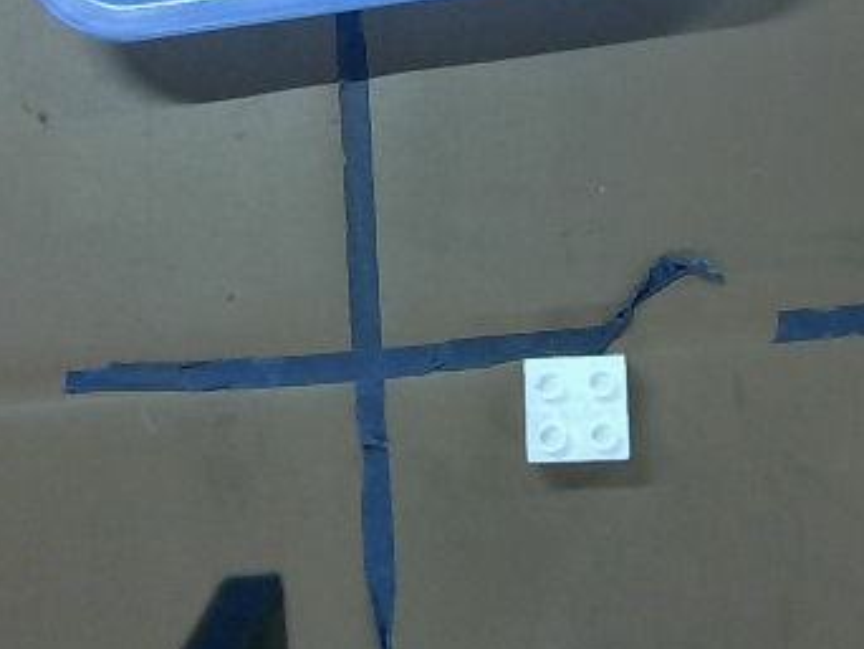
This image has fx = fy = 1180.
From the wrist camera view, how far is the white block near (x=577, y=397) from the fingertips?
20.2 cm
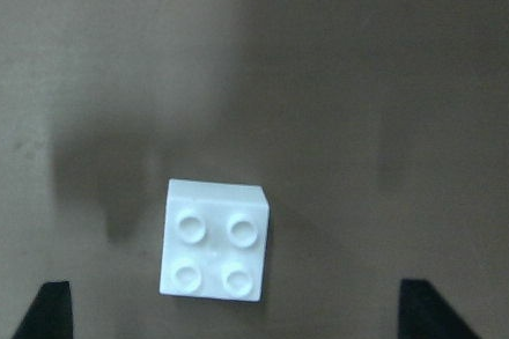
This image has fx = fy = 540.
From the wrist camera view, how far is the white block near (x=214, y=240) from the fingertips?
1.6 cm
